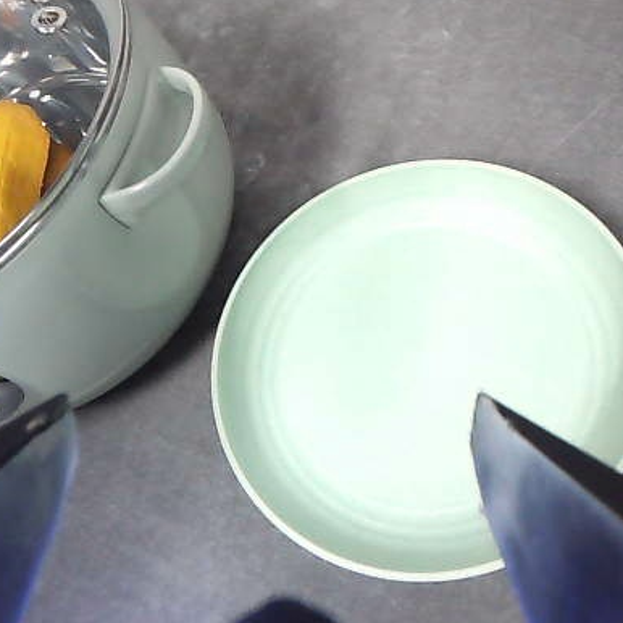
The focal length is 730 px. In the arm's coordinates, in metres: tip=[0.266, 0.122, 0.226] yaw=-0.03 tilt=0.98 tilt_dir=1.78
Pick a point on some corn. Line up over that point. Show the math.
Corn: pixel (0, 178)
Spot straight below the gripper: (434, 598)
Offset right in the picture ≈ -0.195 m
Offset up in the picture ≈ 0.200 m
Picture right, in the arm's axes = (cos(yaw), sin(yaw)) = (cos(-0.03), sin(-0.03)) = (1.000, -0.030)
Picture up, in the arm's axes = (-sin(yaw), cos(yaw)) = (0.030, 1.000)
Move = offset right · picture right + offset up · picture up = -0.195 · (1.000, -0.030) + 0.200 · (0.030, 1.000) = (-0.189, 0.206) m
New position = tip + move = (0.266, 0.122) + (-0.189, 0.206) = (0.077, 0.328) m
Length of the move = √((-0.189)² + 0.206²) = 0.280 m
Lined up before the move (within 0.02 m)? 0.280 ≥ 0.02, so no
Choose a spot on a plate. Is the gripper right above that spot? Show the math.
Plate: pixel (431, 355)
Spot straight below the gripper: (434, 598)
Offset right in the picture ≈ 0.012 m
Offset up in the picture ≈ 0.106 m
Picture right, in the arm's axes = (cos(yaw), sin(yaw)) = (cos(-0.03), sin(-0.03)) = (1.000, -0.030)
Picture up, in the arm's axes = (-sin(yaw), cos(yaw)) = (0.030, 1.000)
Move = offset right · picture right + offset up · picture up = 0.012 · (1.000, -0.030) + 0.106 · (0.030, 1.000) = (0.015, 0.106) m
New position = tip + move = (0.266, 0.122) + (0.015, 0.106) = (0.281, 0.228) m
Length of the move = √(0.015² + 0.106²) = 0.107 m
Lined up (within 0.02 m)? 0.107 ≥ 0.02, so no
